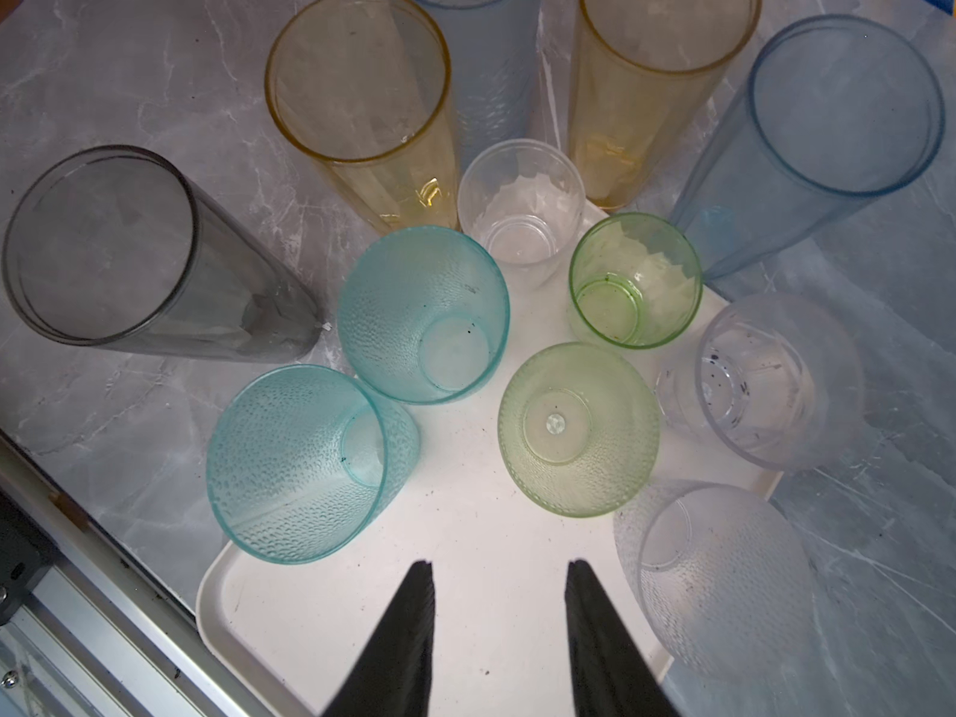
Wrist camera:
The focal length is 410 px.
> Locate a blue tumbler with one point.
(844, 107)
